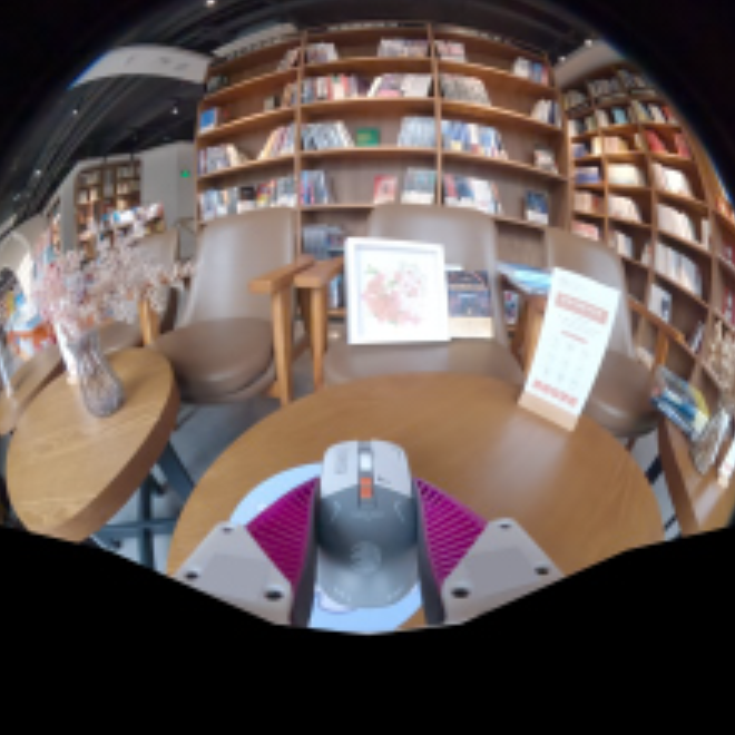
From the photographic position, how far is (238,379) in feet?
2.266

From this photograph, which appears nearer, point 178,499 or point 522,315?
point 178,499

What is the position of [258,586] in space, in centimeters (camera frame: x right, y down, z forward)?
(-3.2, 6.4, 6.3)

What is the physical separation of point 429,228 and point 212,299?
82.7cm

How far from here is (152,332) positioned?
2.836 ft

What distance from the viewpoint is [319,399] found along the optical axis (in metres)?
0.425

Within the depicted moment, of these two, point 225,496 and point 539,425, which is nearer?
point 225,496

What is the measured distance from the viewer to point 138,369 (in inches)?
18.99

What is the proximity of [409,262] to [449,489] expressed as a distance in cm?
65.8

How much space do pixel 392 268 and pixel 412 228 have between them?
226 mm

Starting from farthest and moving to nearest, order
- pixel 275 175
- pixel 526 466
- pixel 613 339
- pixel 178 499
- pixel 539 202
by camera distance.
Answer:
pixel 275 175 > pixel 539 202 > pixel 613 339 > pixel 178 499 > pixel 526 466

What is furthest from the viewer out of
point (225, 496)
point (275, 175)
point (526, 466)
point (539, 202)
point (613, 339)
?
point (275, 175)

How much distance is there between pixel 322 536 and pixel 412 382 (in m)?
0.362

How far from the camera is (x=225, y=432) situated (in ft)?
3.581

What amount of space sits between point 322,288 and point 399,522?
717 millimetres

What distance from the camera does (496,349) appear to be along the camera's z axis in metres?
0.777

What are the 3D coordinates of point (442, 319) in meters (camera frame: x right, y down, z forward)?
(0.213, -0.138, 0.803)

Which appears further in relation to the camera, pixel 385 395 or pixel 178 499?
pixel 178 499

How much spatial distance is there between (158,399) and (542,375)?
61.7 cm

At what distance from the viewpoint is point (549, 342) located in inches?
14.08

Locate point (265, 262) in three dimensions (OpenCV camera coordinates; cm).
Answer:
(-36.4, -37.6, 95.4)

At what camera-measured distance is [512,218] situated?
1.482 m

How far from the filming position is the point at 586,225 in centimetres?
225.7
